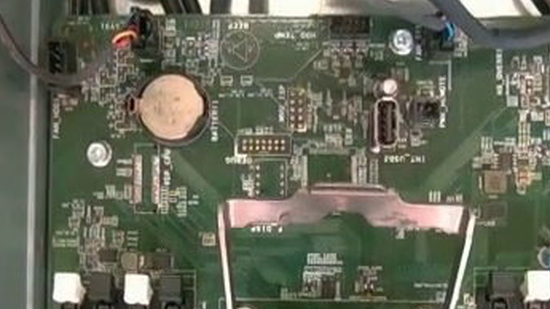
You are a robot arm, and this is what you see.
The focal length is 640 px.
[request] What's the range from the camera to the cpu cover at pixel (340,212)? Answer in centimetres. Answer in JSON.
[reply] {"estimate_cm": 18.9}
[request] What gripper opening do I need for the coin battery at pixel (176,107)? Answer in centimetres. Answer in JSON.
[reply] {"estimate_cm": 2.1}
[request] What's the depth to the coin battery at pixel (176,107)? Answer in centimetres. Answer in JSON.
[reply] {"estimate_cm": 19.3}
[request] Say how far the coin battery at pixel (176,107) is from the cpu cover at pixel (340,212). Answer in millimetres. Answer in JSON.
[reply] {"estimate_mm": 59}
